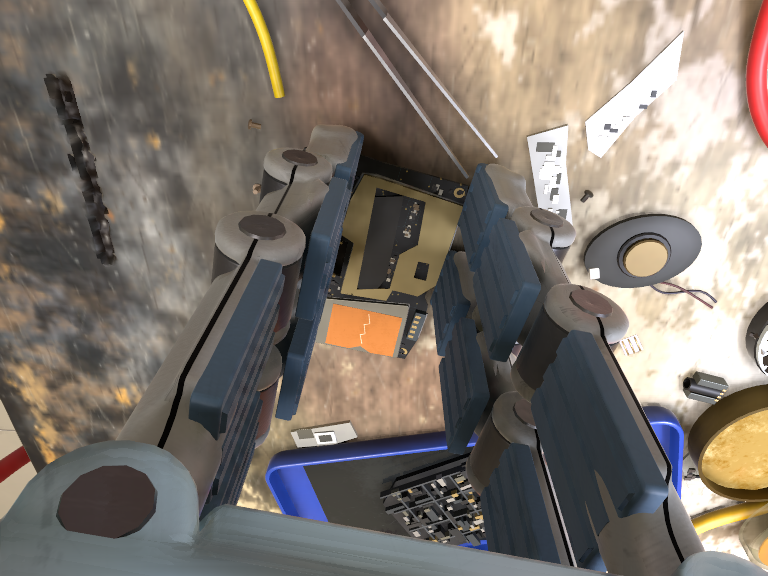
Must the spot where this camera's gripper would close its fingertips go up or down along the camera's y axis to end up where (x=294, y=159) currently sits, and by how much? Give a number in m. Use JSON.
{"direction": "up", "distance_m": 0.020}

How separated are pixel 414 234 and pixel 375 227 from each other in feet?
0.038

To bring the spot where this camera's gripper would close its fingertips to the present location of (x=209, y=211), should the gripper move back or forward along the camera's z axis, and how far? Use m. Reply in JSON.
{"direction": "forward", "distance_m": 0.025}

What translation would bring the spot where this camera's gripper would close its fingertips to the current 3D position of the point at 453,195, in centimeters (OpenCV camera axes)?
(1.6, -1.8, 1.1)

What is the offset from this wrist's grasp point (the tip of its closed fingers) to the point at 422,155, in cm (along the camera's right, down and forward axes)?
(0.7, -2.9, 1.1)

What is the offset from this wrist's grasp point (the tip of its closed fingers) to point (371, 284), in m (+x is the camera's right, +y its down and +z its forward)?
(-0.008, 0.007, 0.028)

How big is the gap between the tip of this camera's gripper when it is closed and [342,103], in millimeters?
45

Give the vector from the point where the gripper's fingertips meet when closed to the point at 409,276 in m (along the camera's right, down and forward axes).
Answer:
(0.004, 0.004, 0.024)

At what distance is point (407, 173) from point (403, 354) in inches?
2.50

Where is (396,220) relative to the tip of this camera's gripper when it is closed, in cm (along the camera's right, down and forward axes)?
(0.0, -1.2, 1.6)

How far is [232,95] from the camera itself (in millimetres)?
154

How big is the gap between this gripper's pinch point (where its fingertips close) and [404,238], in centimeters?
2.1

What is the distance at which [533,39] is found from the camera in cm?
14.2

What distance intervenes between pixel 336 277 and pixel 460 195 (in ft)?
0.151

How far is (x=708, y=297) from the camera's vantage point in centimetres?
17.9

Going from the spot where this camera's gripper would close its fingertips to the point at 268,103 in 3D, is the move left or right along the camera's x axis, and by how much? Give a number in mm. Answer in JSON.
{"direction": "left", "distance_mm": 35}

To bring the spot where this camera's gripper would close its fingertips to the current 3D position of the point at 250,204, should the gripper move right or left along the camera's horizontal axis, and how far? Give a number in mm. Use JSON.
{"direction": "left", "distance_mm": 44}

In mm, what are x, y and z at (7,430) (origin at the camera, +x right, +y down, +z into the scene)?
(-908, 344, 1373)

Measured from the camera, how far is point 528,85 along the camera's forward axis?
148mm

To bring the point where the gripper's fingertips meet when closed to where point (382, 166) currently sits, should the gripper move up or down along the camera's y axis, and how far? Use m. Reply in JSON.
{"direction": "up", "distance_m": 0.026}
